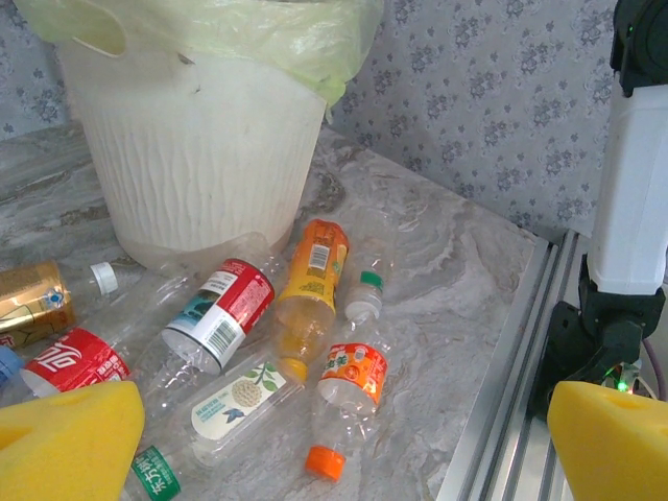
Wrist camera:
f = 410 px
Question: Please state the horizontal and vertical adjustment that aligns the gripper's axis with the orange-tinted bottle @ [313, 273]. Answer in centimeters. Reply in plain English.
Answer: In the gripper frame, pointing the fingers straight at the orange-tinted bottle @ [313, 273] calls for a shift of 3.2 centimetres to the left and 13.5 centimetres down.

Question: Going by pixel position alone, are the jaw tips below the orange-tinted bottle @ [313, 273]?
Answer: Yes.

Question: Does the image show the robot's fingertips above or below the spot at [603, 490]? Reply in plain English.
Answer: The robot's fingertips appear above the spot at [603, 490] in the image.

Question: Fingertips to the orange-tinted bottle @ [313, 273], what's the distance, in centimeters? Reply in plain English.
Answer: The Euclidean distance from the gripper fingertips to the orange-tinted bottle @ [313, 273] is 33.7 centimetres.

